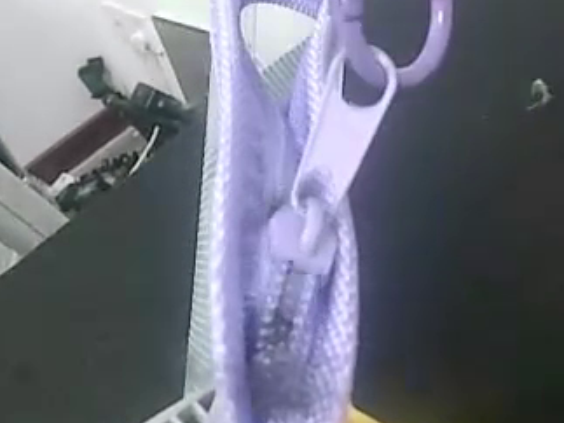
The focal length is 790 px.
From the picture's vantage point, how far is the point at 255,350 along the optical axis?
0.390ft

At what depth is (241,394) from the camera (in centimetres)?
11.5

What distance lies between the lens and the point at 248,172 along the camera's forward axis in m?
0.13

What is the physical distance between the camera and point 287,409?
115mm

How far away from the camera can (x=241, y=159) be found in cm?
12.7

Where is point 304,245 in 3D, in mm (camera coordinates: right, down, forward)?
(3, 5, 119)

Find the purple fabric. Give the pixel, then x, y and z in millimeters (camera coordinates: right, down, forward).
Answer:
(280, 380), at (0, 25, 117)

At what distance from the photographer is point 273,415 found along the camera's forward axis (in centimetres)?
11.7

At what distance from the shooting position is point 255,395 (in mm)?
117

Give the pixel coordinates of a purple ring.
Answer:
[414, 4]

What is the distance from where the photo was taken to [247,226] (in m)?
0.12
